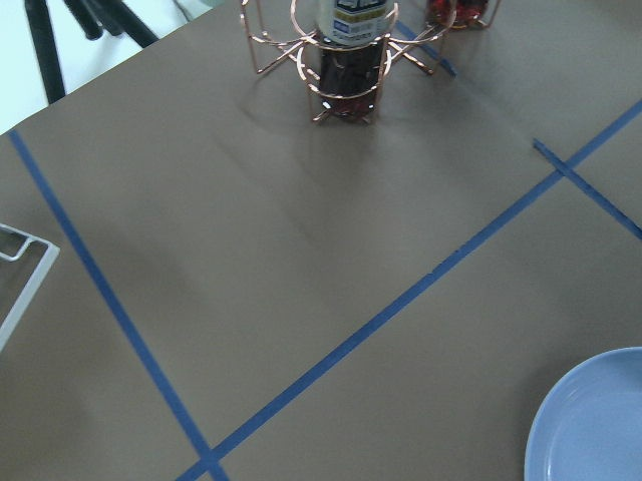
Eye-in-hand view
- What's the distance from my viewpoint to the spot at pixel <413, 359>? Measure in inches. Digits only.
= 15.0
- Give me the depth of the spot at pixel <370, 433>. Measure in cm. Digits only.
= 36.2
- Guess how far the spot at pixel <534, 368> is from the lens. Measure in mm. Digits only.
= 375
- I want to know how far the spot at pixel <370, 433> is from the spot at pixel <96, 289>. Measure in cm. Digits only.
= 26.8
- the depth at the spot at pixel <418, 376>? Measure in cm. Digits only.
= 37.7
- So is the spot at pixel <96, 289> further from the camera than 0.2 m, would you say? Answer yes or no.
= Yes
